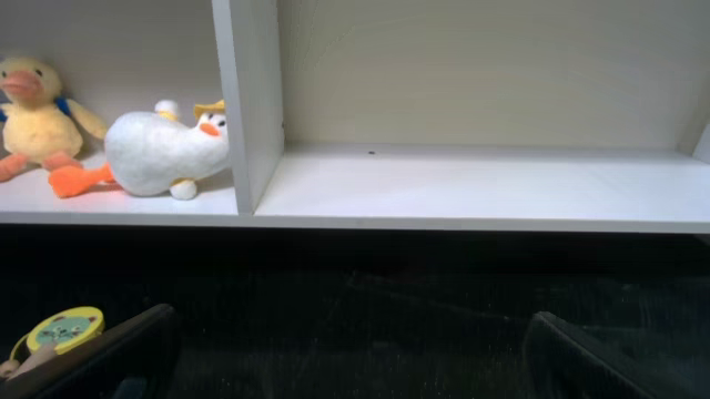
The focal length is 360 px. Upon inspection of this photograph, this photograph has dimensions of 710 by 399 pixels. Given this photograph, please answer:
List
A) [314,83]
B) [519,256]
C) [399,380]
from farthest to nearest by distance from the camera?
[314,83] > [519,256] > [399,380]

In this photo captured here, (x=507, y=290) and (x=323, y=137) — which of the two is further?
(x=323, y=137)

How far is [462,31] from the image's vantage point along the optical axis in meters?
0.425

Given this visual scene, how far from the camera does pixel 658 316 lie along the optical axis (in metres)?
0.320

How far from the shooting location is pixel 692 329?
12.09 inches

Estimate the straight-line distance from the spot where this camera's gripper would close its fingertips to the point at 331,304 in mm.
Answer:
250

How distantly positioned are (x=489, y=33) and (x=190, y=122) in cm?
35.8

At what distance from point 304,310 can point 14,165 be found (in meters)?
0.344

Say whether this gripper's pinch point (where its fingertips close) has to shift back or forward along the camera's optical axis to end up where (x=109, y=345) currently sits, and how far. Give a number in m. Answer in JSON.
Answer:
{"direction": "back", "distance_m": 0.024}

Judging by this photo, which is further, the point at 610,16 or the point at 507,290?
the point at 610,16

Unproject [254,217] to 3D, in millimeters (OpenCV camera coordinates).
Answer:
(-91, 13, 327)

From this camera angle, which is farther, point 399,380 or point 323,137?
point 323,137

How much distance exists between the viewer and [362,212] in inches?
13.03

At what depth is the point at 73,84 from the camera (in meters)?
0.441

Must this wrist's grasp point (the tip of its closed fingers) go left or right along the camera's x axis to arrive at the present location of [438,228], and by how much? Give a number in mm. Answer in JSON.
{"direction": "right", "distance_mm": 74}

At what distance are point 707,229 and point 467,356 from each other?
0.240 meters

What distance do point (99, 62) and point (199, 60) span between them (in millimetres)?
122

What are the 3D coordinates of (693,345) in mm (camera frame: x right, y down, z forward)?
(277, 116, 294)

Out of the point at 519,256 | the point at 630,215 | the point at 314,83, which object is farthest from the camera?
the point at 314,83

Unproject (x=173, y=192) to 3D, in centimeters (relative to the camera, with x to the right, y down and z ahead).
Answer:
(-17.6, -1.1, 34.9)

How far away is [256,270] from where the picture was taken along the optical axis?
370 millimetres

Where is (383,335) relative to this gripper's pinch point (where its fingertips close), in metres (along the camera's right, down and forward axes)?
(0.024, 0.084, 0.211)

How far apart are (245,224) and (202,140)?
0.298 ft

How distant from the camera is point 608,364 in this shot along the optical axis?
6.5 cm

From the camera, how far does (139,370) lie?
3.28 inches

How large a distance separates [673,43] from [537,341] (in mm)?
523

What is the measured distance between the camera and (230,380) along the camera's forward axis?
271mm
